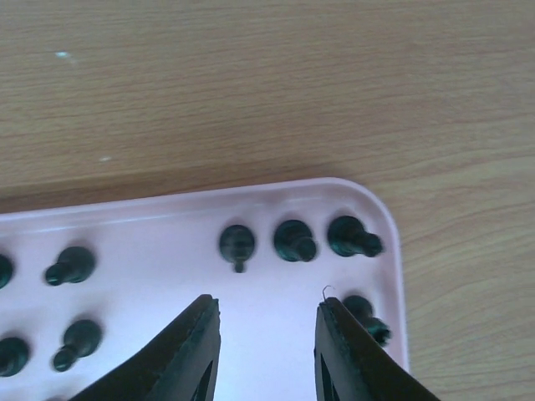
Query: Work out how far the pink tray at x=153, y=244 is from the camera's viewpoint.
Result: Approximately 14.6 cm.
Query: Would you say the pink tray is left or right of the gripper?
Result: I'd say left.
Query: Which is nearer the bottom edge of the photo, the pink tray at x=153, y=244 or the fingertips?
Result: The fingertips are nearer the bottom of the photo than the pink tray at x=153, y=244.
